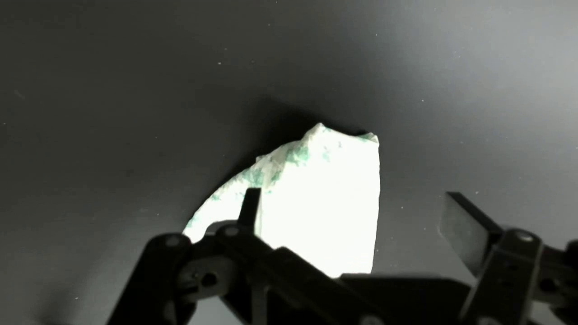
- Out of the spot at (357, 90) and the spot at (101, 175), which one is the farther away?
- the spot at (101, 175)
- How far back from the lens is the spot at (0, 104)?
- 313 mm
- Give the depth of the cloth seen at (325, 198) relative to the camera.
- 299 mm
- Order the spot at (558, 222) and the spot at (545, 111) by distance to the camera: which is closest?
- the spot at (545, 111)
